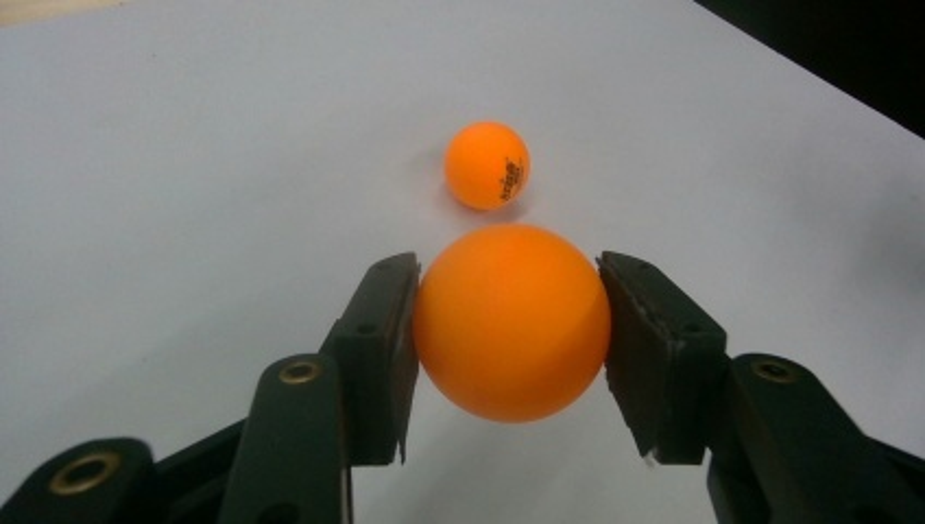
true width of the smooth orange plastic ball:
1.4in
